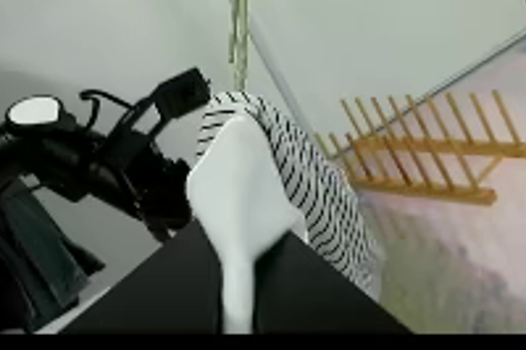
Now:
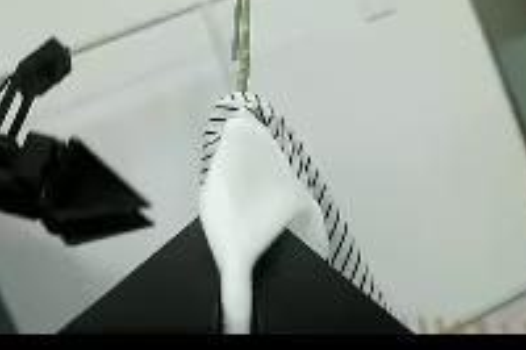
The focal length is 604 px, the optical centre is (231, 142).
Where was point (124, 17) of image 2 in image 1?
out of view
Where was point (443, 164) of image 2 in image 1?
out of view
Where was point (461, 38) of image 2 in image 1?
out of view
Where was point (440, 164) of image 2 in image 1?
out of view
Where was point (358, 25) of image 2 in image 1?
out of view
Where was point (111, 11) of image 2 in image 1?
out of view
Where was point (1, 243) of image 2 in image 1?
out of view
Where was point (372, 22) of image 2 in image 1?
out of view
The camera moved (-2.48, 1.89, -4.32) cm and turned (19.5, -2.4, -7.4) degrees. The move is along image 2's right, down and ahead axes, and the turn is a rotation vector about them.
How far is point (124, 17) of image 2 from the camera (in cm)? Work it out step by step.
Match in image 1: out of view, so can't triangulate
Estimated depth ≈ 113.4 cm
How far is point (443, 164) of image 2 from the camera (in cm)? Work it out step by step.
Match in image 1: out of view, so can't triangulate
Estimated depth ≈ 122.3 cm
